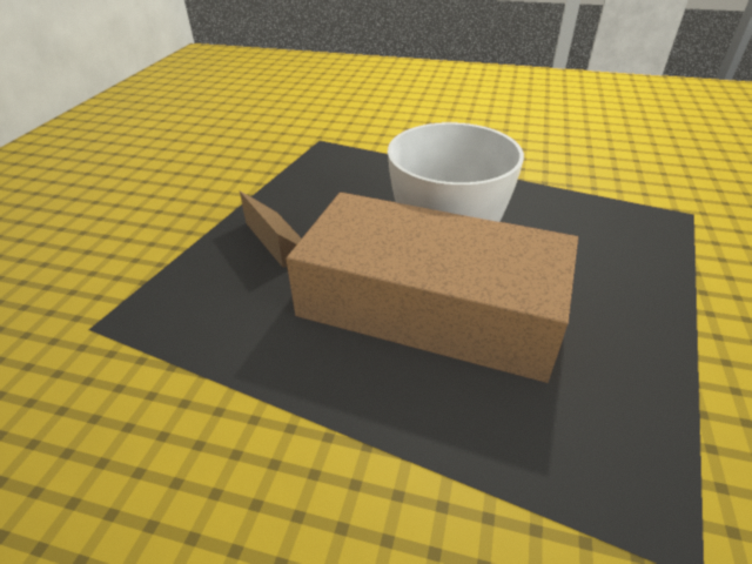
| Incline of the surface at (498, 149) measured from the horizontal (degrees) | 84 |
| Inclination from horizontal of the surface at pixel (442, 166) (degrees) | 79 |
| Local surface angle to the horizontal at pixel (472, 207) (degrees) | 82 |
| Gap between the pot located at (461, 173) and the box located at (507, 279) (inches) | 0.5 |
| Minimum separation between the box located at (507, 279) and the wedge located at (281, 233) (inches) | 0.8 |
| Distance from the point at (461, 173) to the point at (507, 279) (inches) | 8.0 |
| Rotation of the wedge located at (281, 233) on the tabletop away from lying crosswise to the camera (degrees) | 57 |
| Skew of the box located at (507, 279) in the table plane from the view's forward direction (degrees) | 69 |
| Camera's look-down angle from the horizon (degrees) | 41 |
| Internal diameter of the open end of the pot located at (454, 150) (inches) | 4.4 |
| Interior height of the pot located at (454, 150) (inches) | 2.8 |
